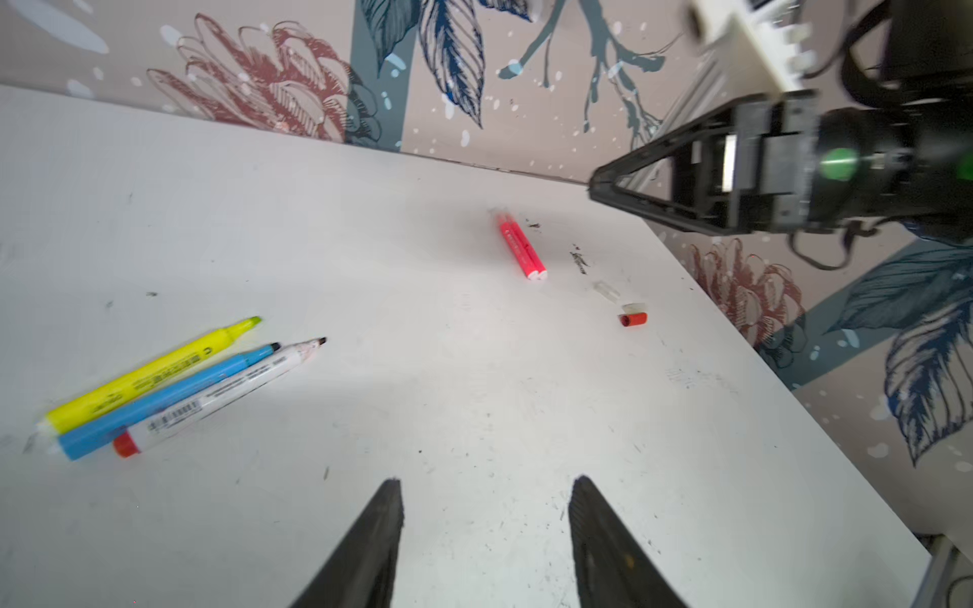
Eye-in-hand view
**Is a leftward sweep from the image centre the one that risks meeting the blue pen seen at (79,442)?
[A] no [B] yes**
B

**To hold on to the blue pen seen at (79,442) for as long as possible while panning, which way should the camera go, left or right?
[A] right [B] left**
B

